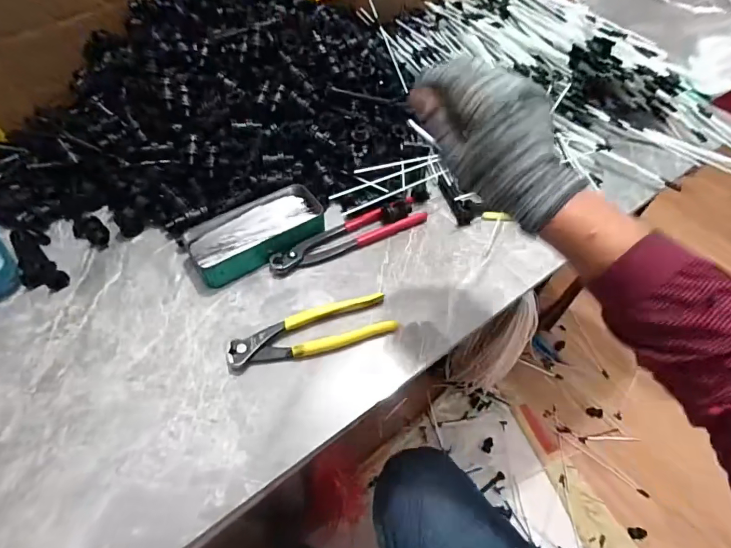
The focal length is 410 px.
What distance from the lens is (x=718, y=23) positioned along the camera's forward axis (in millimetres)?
828

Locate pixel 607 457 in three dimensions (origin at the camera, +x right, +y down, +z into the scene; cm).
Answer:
(66.7, 50.7, 111.1)

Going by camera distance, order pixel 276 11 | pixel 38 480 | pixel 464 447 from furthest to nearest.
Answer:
pixel 464 447 → pixel 276 11 → pixel 38 480

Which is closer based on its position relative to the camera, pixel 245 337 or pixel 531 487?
pixel 245 337

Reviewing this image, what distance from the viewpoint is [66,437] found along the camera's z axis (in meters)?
0.37

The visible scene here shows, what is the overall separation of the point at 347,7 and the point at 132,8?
313 mm

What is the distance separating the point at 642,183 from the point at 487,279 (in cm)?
30.2

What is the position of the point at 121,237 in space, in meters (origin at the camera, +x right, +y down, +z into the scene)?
(-0.291, -0.044, 0.496)

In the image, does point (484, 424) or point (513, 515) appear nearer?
point (513, 515)

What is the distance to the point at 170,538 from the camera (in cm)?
31.9

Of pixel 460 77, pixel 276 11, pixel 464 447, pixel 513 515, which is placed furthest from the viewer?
pixel 464 447

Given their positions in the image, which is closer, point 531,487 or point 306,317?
point 306,317

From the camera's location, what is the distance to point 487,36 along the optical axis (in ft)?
2.08

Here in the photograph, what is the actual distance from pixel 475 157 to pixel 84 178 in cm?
48.9

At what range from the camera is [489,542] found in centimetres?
45.4

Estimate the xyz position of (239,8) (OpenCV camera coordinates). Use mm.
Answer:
(-164, -348, 540)

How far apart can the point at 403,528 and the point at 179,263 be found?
1.358 ft

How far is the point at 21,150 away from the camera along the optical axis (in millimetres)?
542

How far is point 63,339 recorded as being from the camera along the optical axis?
42.2 cm

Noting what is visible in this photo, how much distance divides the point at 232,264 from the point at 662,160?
639 millimetres

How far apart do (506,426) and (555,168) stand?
99.0 cm

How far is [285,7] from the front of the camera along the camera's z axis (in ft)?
1.91

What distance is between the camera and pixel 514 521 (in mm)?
994
